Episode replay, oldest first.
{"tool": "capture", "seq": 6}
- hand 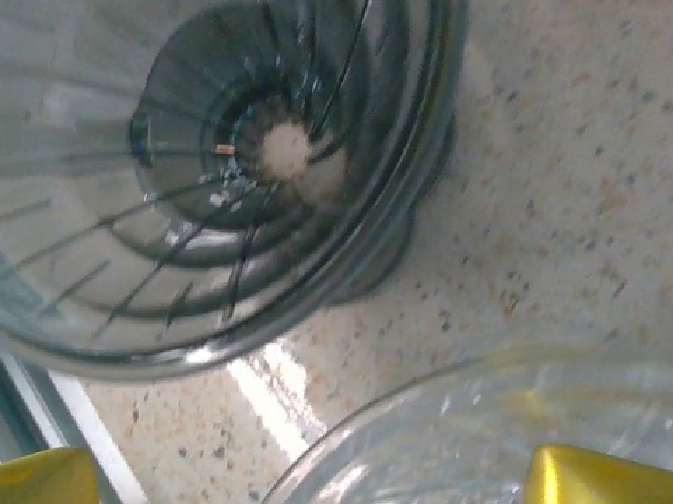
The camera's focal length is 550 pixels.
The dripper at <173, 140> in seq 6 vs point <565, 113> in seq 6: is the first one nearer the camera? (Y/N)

N

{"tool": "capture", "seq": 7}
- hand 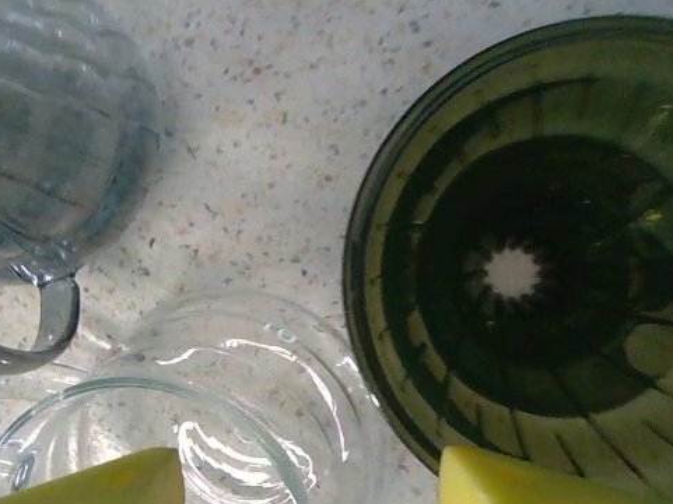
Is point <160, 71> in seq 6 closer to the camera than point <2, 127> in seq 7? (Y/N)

N

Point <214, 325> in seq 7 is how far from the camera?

8.0 inches

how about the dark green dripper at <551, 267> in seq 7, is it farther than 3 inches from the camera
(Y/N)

Y

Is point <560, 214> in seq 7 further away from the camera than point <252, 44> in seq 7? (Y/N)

N

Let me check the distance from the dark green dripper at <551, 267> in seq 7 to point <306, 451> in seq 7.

4.2 inches

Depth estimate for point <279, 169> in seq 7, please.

8.0 inches

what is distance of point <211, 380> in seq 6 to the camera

6.5 inches

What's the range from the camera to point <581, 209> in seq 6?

5.6 inches

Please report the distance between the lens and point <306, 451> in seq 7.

7.7 inches

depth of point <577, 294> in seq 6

5.6 inches

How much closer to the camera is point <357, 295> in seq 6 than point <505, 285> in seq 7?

1.5 inches

